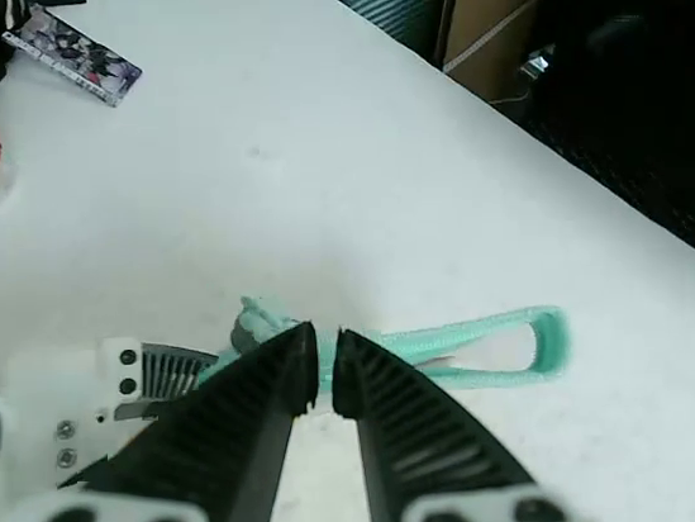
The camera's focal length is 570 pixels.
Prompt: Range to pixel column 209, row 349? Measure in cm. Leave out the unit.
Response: 38.8

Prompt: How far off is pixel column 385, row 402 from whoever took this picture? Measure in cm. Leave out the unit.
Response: 10.8

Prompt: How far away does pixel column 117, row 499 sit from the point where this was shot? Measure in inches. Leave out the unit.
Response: 3.0

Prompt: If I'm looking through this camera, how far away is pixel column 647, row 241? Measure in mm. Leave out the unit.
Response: 480

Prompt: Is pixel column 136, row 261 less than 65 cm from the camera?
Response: yes

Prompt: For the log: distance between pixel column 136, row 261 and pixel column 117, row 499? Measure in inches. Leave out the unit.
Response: 14.2

